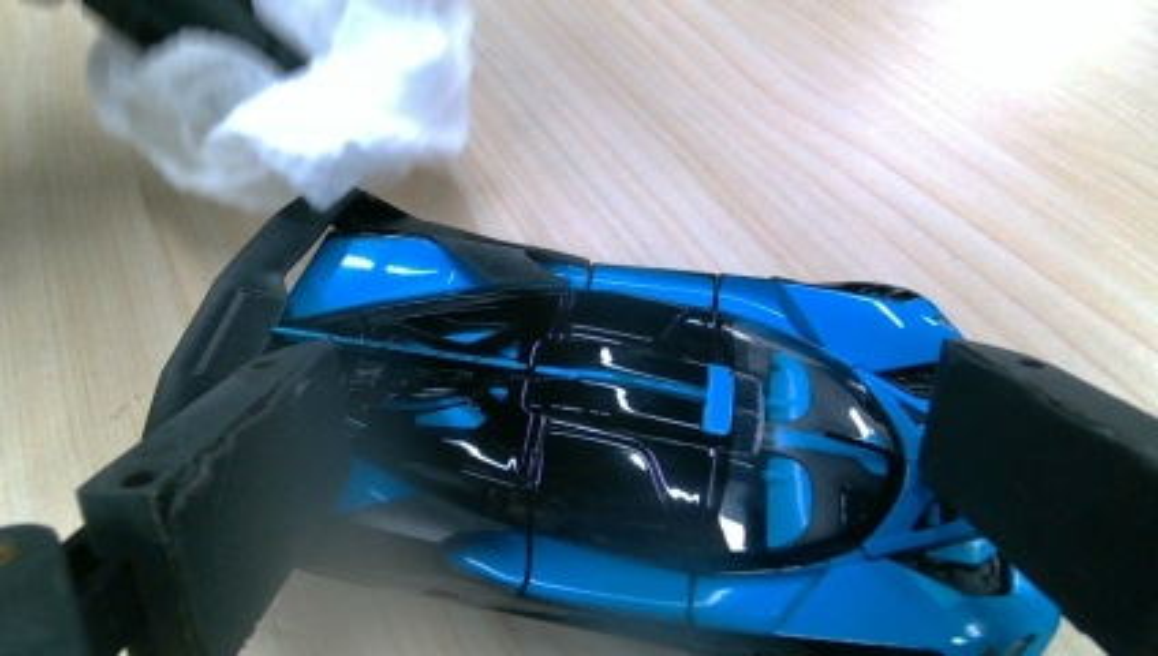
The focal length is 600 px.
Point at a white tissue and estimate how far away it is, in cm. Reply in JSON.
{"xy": [255, 135], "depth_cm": 11.0}
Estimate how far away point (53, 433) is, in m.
0.13
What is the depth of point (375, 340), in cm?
10.4
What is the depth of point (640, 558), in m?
0.09
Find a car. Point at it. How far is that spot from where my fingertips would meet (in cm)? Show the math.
Where the fingertips would meet: at (625, 361), depth ≈ 11.2 cm
Car: at (632, 430), depth ≈ 8.8 cm
Forward = object depth - fingertip depth = 8.8 - 11.2 = -2.4 cm
Right of the fingertips ≈ -0.1 cm
Down from the fingertips ≈ 0.9 cm
Distance = √(forward² + right² + down²) = √((-2.4)² + (-0.1)² + 0.9²) = 2.6 cm
